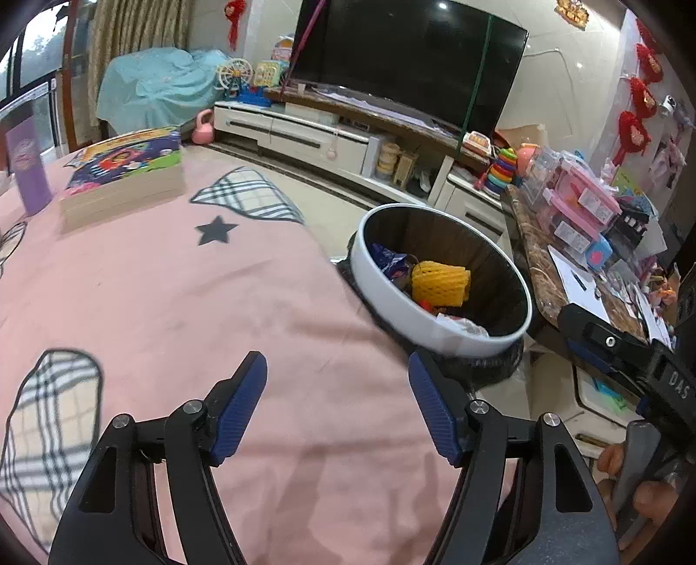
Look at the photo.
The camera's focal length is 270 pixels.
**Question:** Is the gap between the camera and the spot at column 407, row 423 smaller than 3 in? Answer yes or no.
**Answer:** no

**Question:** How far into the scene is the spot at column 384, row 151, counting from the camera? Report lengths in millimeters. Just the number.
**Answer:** 1175

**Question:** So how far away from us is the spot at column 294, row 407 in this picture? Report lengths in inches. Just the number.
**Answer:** 6

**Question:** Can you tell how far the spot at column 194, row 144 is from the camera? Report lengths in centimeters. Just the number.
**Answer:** 152

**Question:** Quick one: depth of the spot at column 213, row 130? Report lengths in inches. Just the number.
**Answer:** 59

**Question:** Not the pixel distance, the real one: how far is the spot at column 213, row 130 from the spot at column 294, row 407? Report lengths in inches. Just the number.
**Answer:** 77

